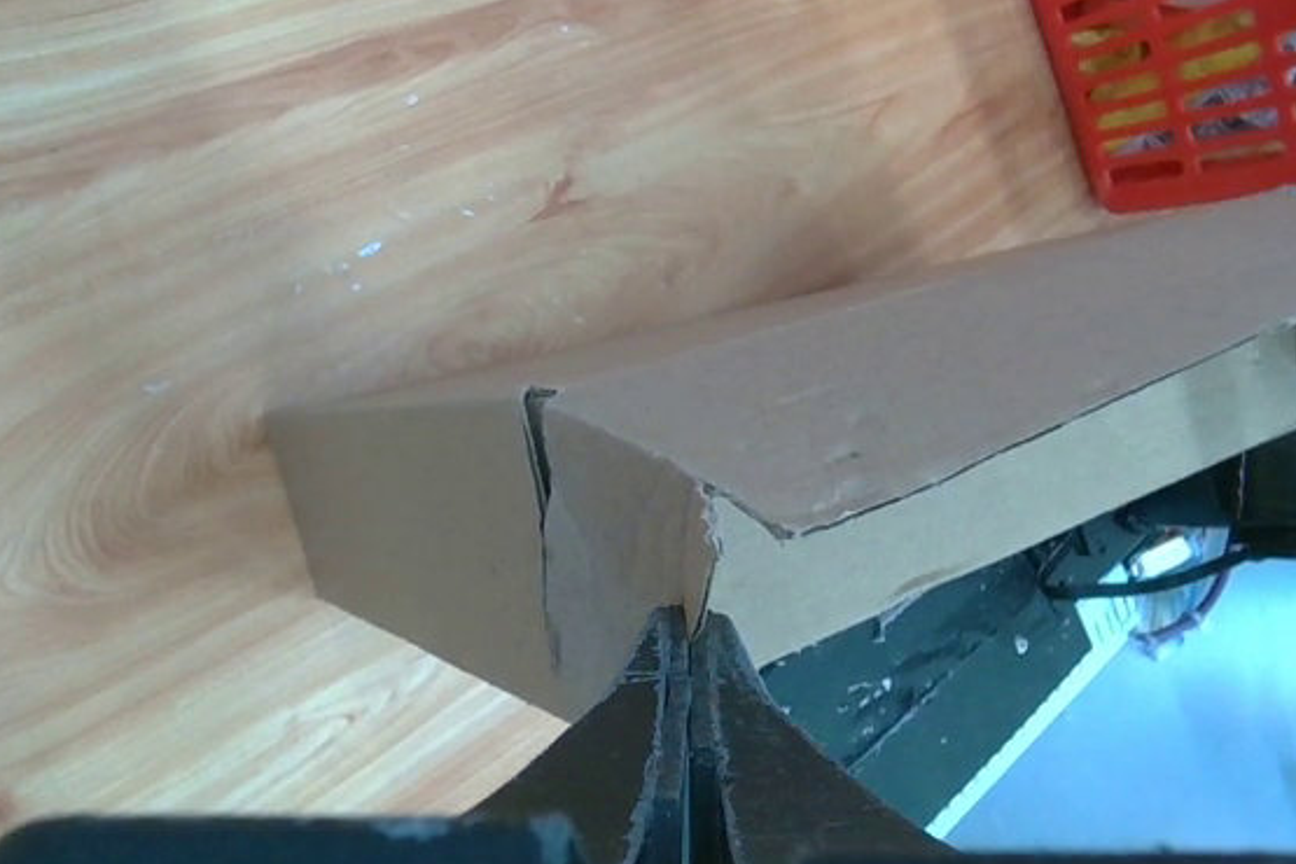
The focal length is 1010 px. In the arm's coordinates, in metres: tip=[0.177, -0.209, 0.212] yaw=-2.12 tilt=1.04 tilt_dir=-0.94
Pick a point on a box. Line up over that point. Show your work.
Box: at (771, 463)
Spot straight below the gripper: (538, 606)
Error right in the picture ≈ 0.007 m
Error up in the picture ≈ 0.024 m
Picture right, in the arm's axes = (cos(yaw), sin(yaw)) = (cos(-2.12), sin(-2.12)) = (-0.522, -0.853)
Picture up, in the arm's axes = (-sin(yaw), cos(yaw)) = (0.853, -0.522)
Move = error right × picture right + error up × picture up = 0.007 × (-0.522, -0.853) + 0.024 × (0.853, -0.522) = (0.017, -0.018) m
New position = tip + move = (0.177, -0.209) + (0.017, -0.018) = (0.194, -0.227) m
Distance to move = √(0.017² + (-0.018)²) = 0.025 m
Lined up to begin with (within 0.02 m)? 0.025 ≥ 0.02, so no
